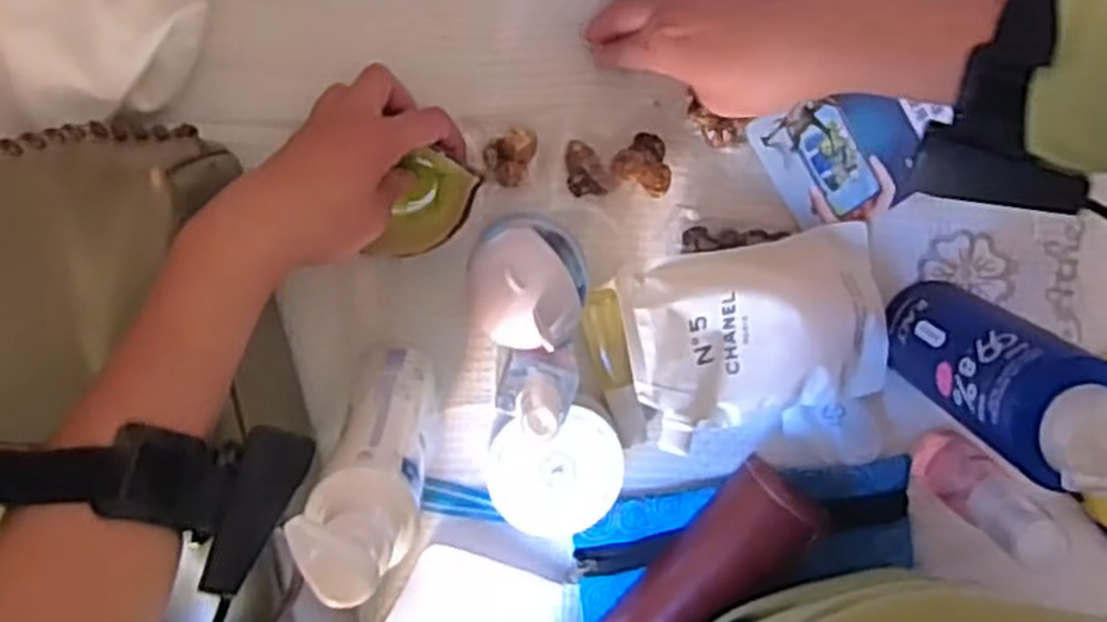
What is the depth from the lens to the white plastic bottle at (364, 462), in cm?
44.4
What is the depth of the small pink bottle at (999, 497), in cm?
53.0
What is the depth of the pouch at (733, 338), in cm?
53.6
